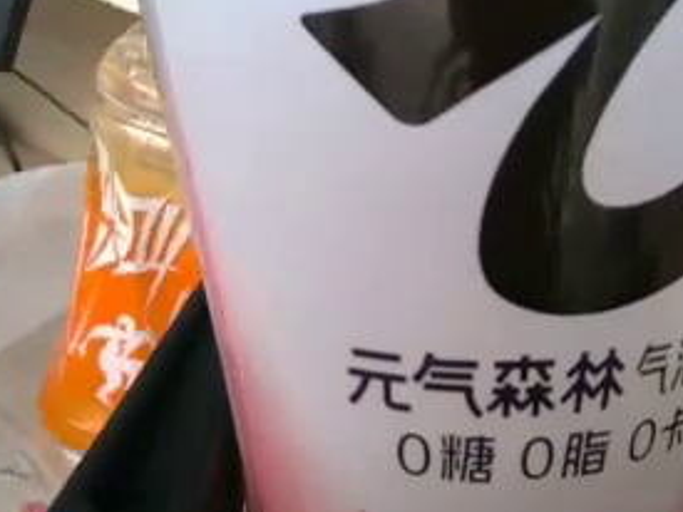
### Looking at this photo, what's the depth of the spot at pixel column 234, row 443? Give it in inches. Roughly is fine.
4 inches

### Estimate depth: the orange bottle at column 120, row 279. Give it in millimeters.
323 millimeters

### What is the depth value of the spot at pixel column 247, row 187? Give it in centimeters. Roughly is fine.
6 centimeters

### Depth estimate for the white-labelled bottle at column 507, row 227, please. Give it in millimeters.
59 millimeters

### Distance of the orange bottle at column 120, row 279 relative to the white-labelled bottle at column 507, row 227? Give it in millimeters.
281 millimeters

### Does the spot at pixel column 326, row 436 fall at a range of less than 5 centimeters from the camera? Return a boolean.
false

